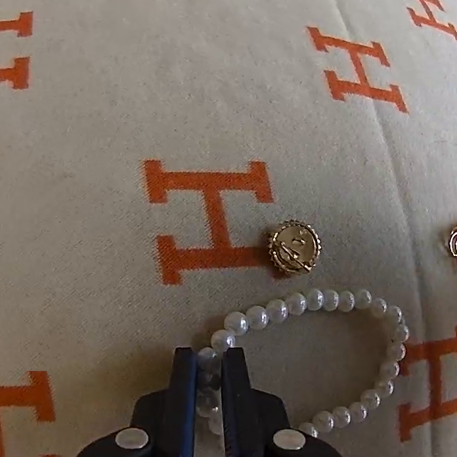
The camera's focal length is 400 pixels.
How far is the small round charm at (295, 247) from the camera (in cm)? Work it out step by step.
Actual span ≈ 1.9 cm
Endpoints: (295, 220), (295, 274)
Apparent span = 274 - 220 = 54 px
Depth = focal length · actual span / apparent span = 400 · 1.9 / 54 = 14.1 cm
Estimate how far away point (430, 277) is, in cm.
15.7
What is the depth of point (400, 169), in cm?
16.4
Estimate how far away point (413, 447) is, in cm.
14.1
